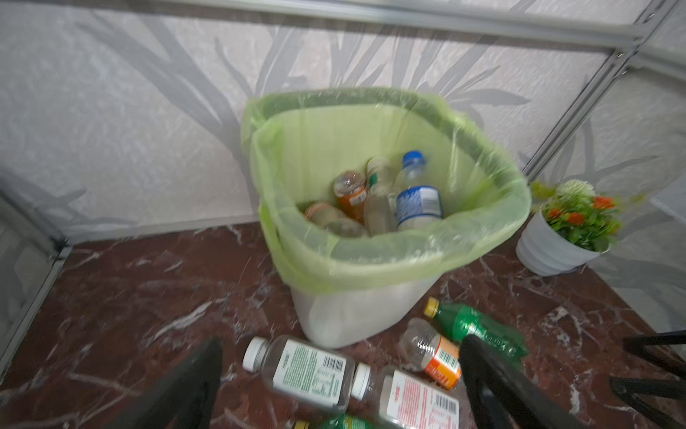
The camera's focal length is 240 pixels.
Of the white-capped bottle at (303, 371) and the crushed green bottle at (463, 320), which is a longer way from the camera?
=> the crushed green bottle
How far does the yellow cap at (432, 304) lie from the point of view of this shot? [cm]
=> approx. 42.3 centimetres
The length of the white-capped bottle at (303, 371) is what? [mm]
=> approx. 155 millimetres
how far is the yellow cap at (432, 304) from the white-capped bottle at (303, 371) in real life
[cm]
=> approx. 23.6 centimetres
